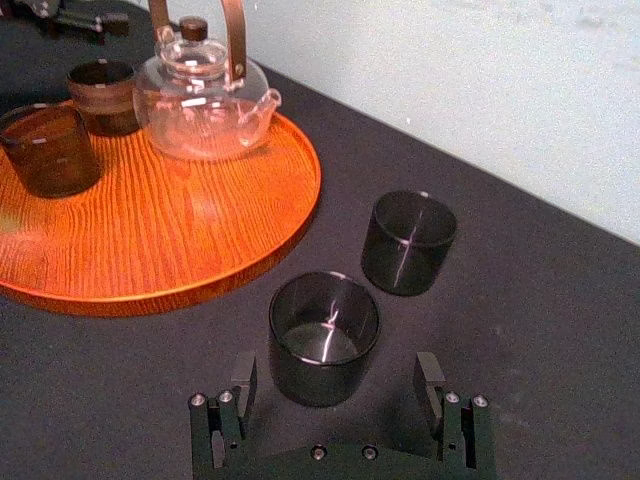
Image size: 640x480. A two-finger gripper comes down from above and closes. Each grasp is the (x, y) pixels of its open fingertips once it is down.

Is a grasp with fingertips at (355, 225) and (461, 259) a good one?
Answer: Yes

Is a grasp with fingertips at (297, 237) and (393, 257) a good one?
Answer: No

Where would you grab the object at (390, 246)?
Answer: [[356, 226], [460, 259]]

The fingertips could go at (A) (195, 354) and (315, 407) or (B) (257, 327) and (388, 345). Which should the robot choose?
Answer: B

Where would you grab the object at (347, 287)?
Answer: [[253, 327], [391, 350]]

